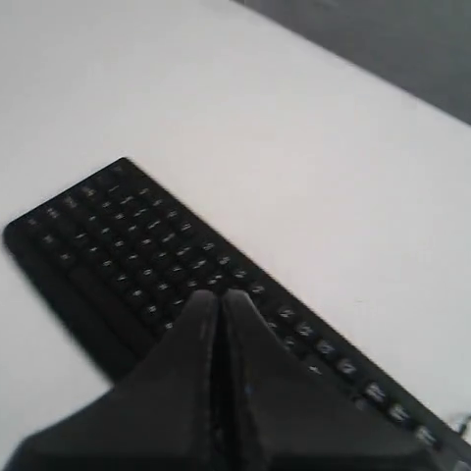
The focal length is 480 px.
Question: Along the approach direction, how far must the gripper still advance to reach the keyboard located at [113, 250] (inches)? Tell me briefly.
Answer: I'd say 10.7 in.

Question: Looking down from my wrist, is the keyboard located at [113, 250] off to my left?
Answer: yes

